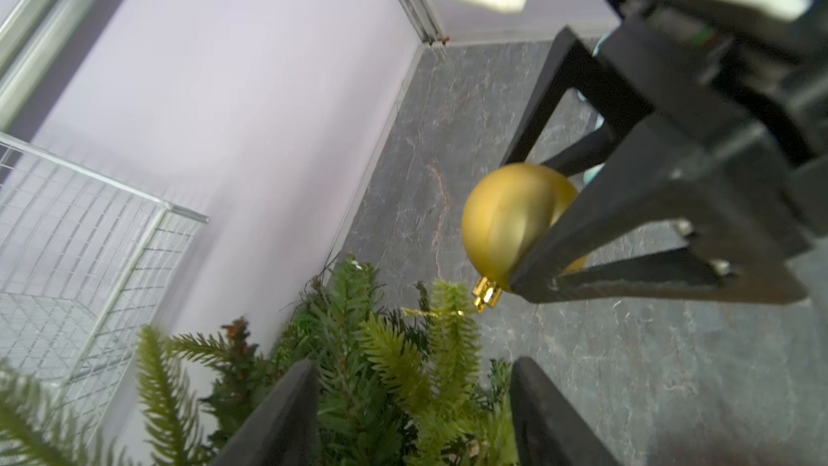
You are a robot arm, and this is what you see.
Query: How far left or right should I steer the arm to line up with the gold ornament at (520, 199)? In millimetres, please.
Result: right by 44
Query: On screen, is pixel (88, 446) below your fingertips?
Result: yes
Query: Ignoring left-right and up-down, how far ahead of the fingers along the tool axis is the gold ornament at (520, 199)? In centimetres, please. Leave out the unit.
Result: 5.3
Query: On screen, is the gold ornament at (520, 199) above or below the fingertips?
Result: above
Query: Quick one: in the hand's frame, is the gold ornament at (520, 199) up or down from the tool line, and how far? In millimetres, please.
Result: up by 26
